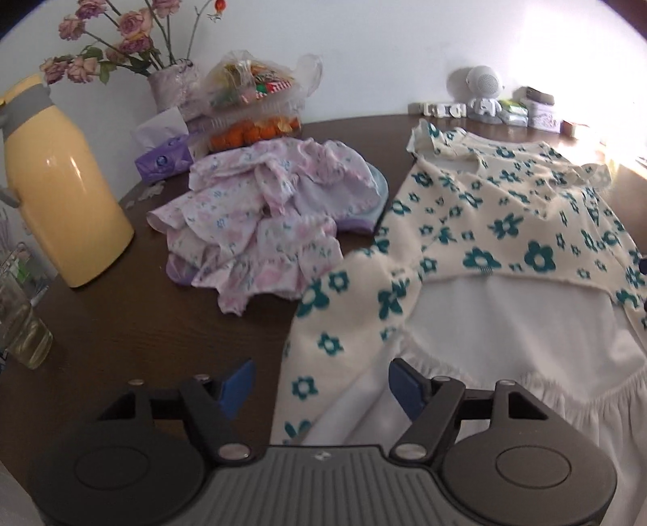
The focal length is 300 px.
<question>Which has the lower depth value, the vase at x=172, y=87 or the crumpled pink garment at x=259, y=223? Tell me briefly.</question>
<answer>The crumpled pink garment.</answer>
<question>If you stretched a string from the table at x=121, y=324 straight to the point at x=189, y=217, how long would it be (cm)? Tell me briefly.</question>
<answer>About 13 cm apart.</answer>
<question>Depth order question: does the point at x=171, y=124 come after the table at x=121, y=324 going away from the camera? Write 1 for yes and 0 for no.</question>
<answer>1</answer>
